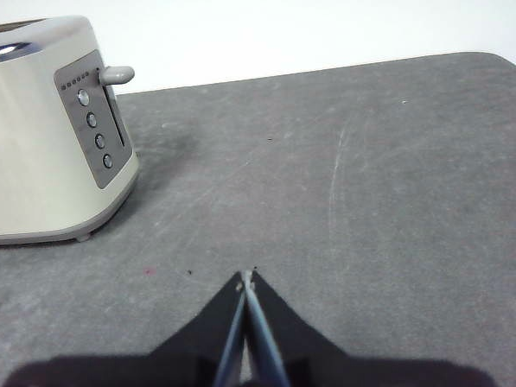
Prompt: What forward distance along the gripper's axis separates the fingertips from the toaster seen at (35,129) in inches?
Response: 8.1 inches

Prompt: For alignment with the toaster seen at (35,129), is a left correction of the hand required? Yes or no?
Response: yes

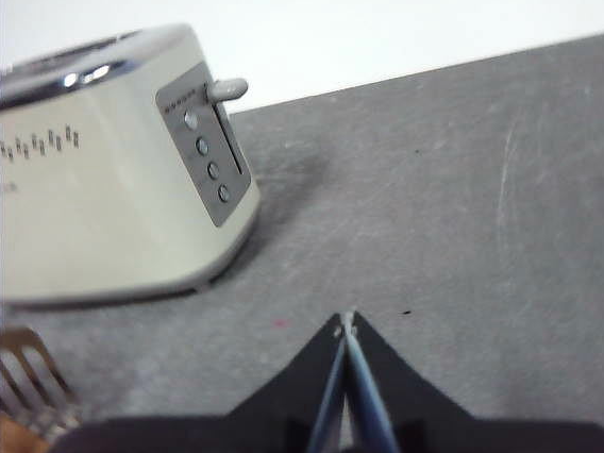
Prompt: What forward distance along the gripper's axis separates the fingertips from the rack seen at (31,376) in inches?
Response: 6.2 inches

Prompt: For alignment with the rack seen at (31,376), is a left correction of the hand required? Yes or no?
Response: yes

